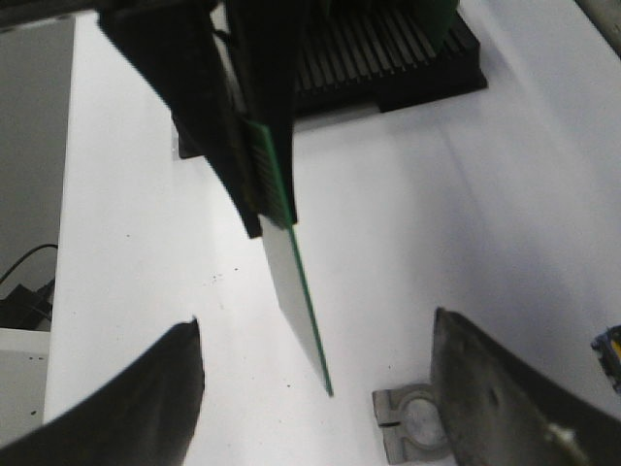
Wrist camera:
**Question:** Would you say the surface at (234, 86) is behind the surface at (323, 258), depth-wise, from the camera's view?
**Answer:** no

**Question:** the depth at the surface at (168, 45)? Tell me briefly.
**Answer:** Approximately 0.115 m.

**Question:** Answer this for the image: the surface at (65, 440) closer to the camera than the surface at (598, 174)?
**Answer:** yes

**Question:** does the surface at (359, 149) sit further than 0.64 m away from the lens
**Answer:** no

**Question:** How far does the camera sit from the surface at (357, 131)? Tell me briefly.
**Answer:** The surface at (357, 131) sits about 0.400 m away.

